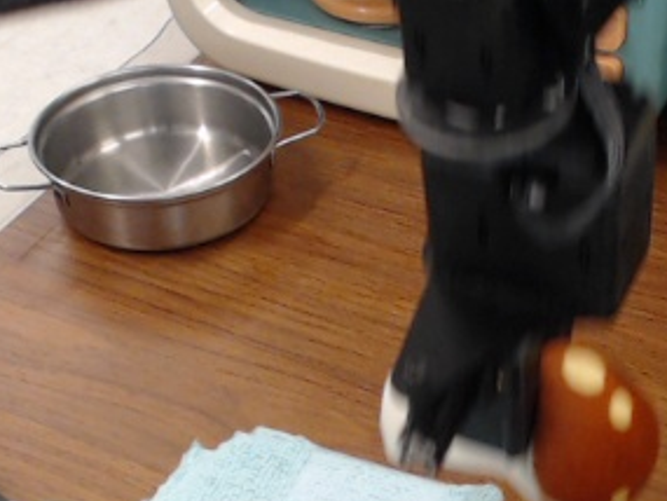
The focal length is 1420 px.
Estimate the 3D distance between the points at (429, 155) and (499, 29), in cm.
3.9
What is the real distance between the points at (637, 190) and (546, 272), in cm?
2.8
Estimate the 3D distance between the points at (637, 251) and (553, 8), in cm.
7.2
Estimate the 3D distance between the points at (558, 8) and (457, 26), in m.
0.023
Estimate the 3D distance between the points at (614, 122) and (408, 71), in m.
0.045
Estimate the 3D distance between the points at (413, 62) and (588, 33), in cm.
3.7
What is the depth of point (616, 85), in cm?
31.0
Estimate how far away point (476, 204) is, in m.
0.319
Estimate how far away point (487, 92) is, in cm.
29.5
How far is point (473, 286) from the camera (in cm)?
33.6
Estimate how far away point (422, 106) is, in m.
0.307
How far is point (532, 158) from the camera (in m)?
0.301
